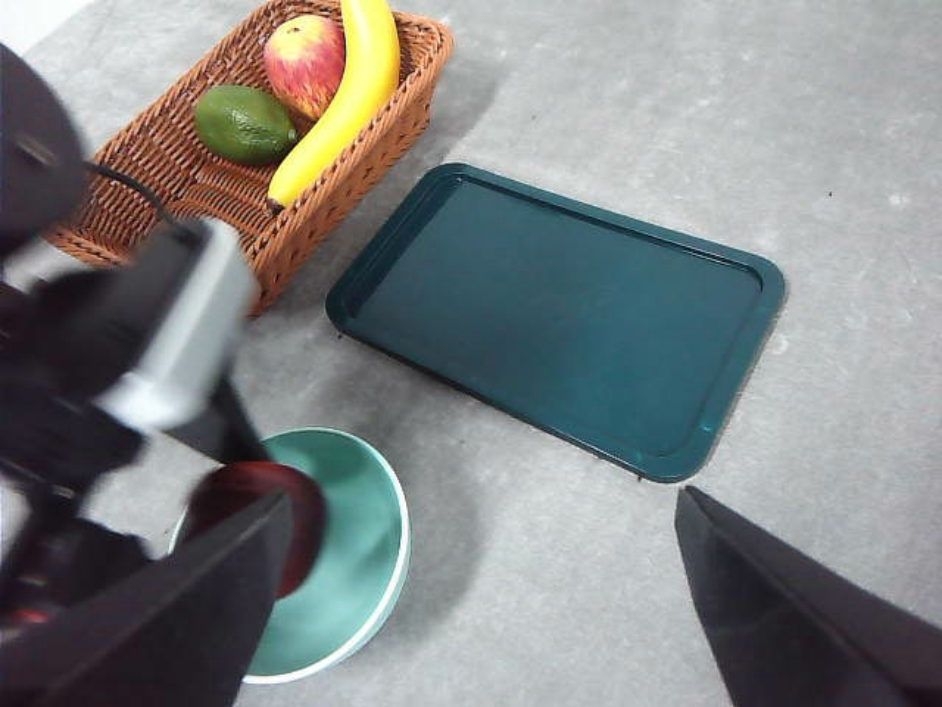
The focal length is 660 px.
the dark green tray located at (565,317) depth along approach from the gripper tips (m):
0.295
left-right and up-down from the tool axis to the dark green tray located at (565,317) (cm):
right 5.2; down 6.0
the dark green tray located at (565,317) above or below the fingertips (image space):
above
